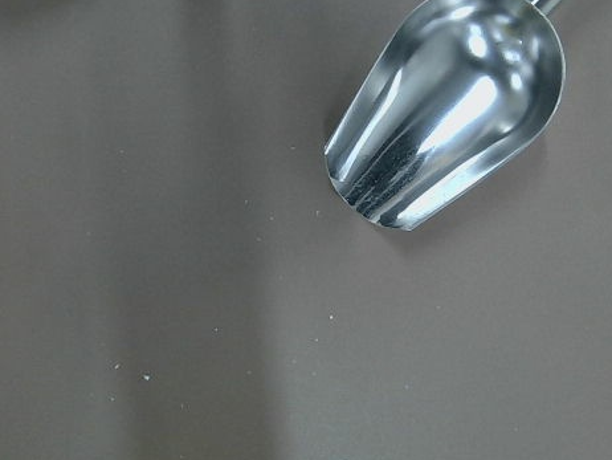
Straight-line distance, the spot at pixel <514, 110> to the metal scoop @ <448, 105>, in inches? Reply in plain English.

Roughly 1.4in in a straight line.

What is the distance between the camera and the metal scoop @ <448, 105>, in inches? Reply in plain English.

Roughly 13.6in.

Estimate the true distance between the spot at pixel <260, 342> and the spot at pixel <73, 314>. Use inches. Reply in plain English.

~4.5in

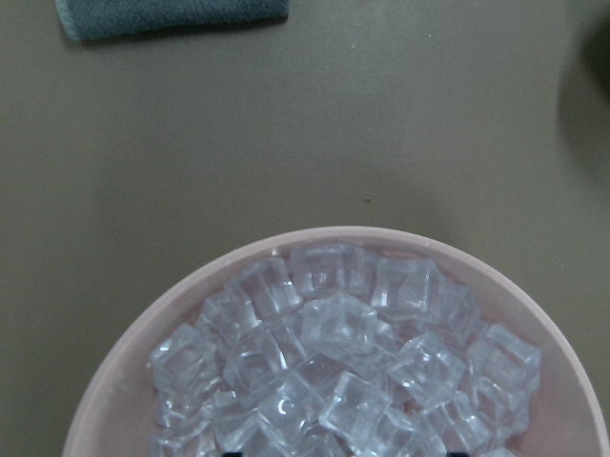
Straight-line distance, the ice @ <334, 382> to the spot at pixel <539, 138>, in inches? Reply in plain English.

Roughly 7.9in in a straight line.

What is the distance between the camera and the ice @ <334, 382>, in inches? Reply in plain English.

Roughly 6.6in.

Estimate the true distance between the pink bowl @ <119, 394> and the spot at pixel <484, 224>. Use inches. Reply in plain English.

~8.4in

